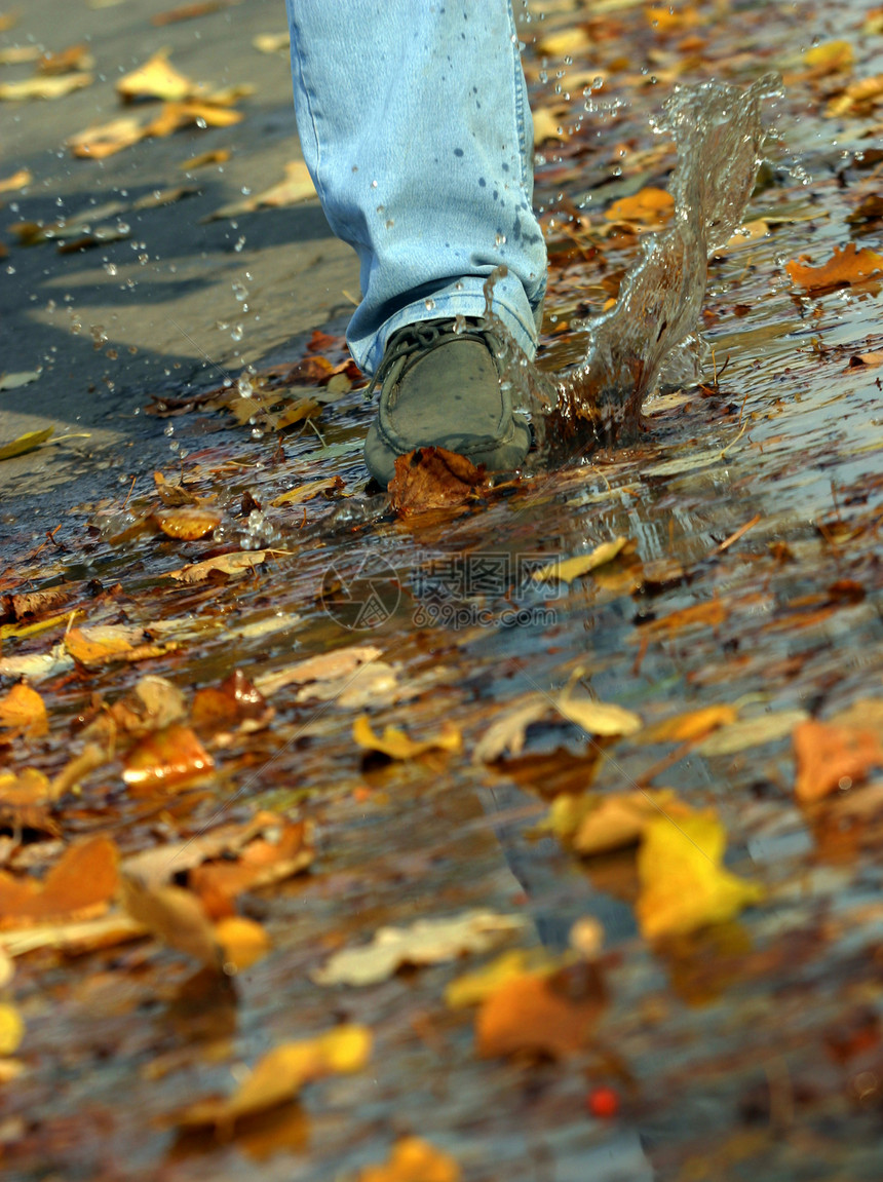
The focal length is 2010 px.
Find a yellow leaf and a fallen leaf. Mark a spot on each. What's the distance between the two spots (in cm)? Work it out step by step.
Yellow leaf: at (285, 1075), depth: about 85.7 cm
Fallen leaf: at (419, 947), depth: about 90.8 cm
Gap across the image: about 7.3 cm
Depth gap = 90.8 - 85.7 = 5.1 cm
Straight-line distance = sqrt(gap across the image^2 + depth gap^2) = sqrt(7.3^2 + 5.1^2) = 8.9 cm
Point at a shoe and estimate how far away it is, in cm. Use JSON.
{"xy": [444, 399], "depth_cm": 140.4}
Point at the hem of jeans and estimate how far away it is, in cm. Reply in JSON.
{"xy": [444, 313], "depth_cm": 147.5}
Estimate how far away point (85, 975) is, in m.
0.952
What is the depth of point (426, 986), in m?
0.892
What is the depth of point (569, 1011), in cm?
85.8
